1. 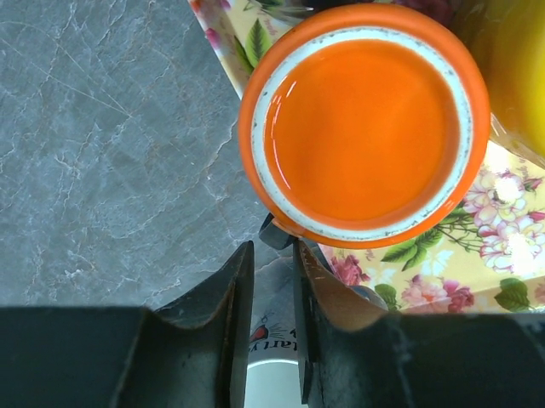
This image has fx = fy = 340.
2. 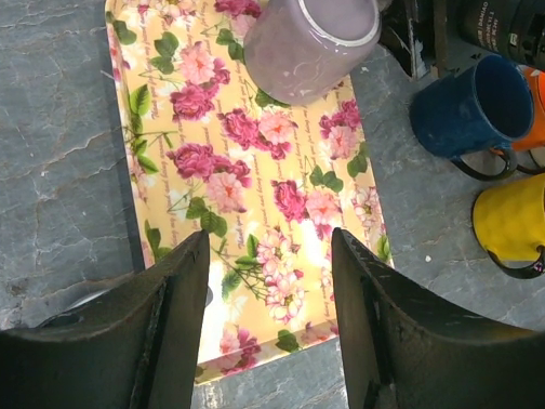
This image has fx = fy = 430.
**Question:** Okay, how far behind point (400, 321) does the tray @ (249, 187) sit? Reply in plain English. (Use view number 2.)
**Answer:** Roughly 26.7 cm.

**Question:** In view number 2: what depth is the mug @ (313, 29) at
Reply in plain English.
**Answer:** 28.8 cm, roughly.

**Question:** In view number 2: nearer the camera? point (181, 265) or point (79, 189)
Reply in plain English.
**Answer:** Going with point (181, 265).

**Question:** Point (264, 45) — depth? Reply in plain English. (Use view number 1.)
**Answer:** The camera is 18.2 cm from point (264, 45).

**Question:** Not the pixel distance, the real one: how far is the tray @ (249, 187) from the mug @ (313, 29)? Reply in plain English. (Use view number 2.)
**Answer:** My estimate is 12.9 cm.

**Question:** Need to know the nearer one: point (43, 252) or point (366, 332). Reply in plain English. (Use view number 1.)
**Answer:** The closer one is point (366, 332).

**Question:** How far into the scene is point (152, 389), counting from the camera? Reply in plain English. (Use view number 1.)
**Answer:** Roughly 4.2 cm.

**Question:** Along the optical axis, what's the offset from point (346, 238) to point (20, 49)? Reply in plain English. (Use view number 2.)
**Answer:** Roughly 15.0 cm farther from the camera.

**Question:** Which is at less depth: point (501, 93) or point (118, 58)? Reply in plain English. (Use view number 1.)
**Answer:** That would be point (501, 93).

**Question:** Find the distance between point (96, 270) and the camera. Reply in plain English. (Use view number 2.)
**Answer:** Around 28.6 cm.

